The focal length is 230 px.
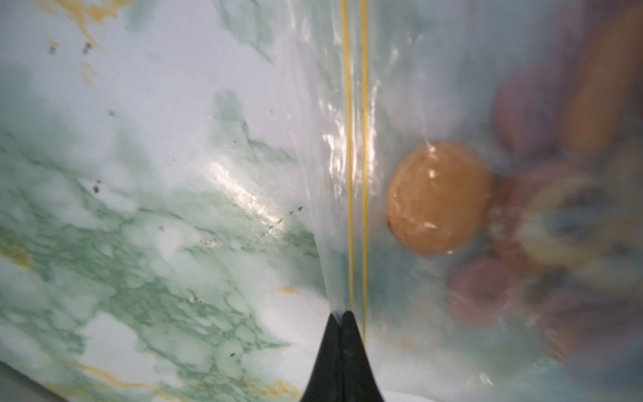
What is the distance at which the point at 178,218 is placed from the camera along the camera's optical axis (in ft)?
0.318

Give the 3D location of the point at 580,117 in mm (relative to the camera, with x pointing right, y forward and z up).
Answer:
(89, 81, 27)

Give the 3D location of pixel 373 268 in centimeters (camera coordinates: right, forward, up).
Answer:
(1.8, 10.3, -3.1)

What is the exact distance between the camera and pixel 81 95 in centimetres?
8.5

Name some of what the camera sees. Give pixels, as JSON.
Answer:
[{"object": "cookies", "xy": [437, 198]}]

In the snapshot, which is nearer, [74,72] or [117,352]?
[74,72]

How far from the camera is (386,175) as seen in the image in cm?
9.1

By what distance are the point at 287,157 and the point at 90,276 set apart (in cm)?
10.8

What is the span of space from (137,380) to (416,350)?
150 millimetres

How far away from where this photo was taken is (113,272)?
0.341 feet

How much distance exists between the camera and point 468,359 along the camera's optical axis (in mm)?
116

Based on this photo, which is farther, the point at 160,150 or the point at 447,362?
the point at 447,362

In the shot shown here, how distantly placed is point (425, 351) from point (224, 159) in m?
0.130

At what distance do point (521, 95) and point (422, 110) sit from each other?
0.035m

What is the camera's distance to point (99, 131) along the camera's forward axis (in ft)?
0.289

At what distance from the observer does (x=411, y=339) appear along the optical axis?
114 millimetres

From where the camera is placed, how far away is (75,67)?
0.271 ft
